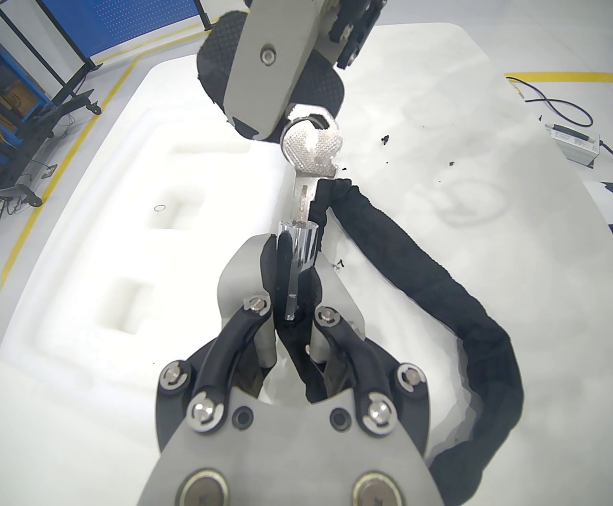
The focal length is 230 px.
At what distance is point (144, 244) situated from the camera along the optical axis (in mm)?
193

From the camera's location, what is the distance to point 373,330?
166 millimetres

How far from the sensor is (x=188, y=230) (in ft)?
0.643

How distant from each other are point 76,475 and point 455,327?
29.0 centimetres

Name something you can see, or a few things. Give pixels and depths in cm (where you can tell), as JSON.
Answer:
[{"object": "key", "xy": [314, 145], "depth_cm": 9.1}, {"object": "black sleeved chain", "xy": [430, 292]}, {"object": "keyhole", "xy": [301, 223], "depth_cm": 10.4}, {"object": "lock", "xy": [300, 242], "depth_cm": 10.0}, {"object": "white foam tray", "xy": [86, 230], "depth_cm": 21.3}]

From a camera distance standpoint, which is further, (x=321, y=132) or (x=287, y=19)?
(x=321, y=132)

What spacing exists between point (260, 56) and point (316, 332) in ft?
0.307

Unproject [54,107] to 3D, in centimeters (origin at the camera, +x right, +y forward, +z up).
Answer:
(-201.2, 170.7, 125.9)

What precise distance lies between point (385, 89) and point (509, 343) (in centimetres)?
32.8

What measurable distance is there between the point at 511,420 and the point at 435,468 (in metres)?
0.052

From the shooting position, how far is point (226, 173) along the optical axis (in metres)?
0.219

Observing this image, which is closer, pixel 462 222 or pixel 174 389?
pixel 174 389

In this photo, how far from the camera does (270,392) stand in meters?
0.157

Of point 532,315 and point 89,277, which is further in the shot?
point 89,277

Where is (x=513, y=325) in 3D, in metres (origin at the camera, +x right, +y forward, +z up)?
(0.156, 0.154, -0.048)

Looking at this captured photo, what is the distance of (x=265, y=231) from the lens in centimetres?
17.1

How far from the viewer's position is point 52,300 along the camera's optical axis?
0.181 meters

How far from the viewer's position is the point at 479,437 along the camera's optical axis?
11.6 cm
